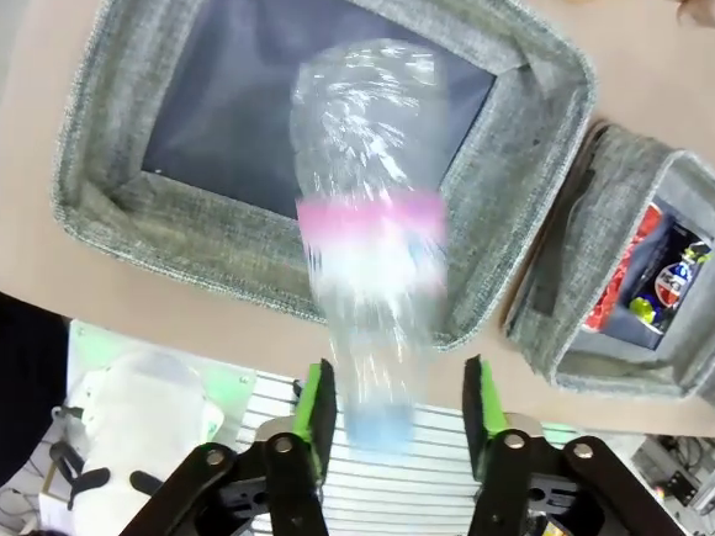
**Please report how much more distance separates the camera from the spot at pixel (689,514) than from the spot at pixel (614,260).**
105.1 cm

**Please report how much more distance separates the camera from the spot at pixel (253,433) than from the spot at pixel (503,15).**
33.2 cm

**Please report how much more distance separates the camera from the spot at pixel (539,269) than from the spot at pixel (264,40).**
9.7 cm

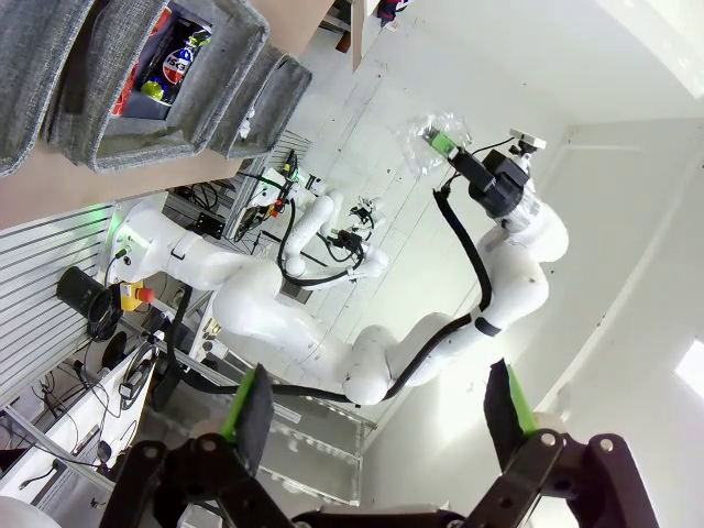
**Please report how much more distance separates the camera from the spot at pixel (367,86) than from the dark can at (177,62).**
292.2 cm

**Please report how much more distance separates the camera from the spot at pixel (450,243) than from the spot at pixel (55,332).**
297.3 cm

**Please report how much more distance separates the camera from the spot at pixel (398,175) than from the spot at pixel (123,219).**
275.2 cm

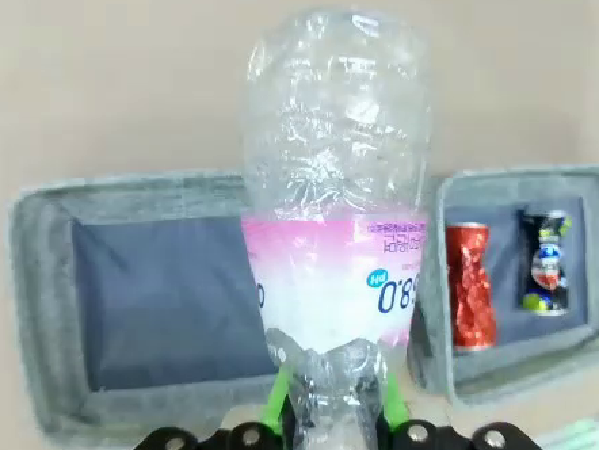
**Please report how much more distance separates the camera from the spot at pixel (456,289) than from the spot at pixel (279,213).**
34.3 cm

**Please report how much more distance separates the camera from the spot at pixel (435,15) than from the spot at pixel (264,178).**
38.5 cm

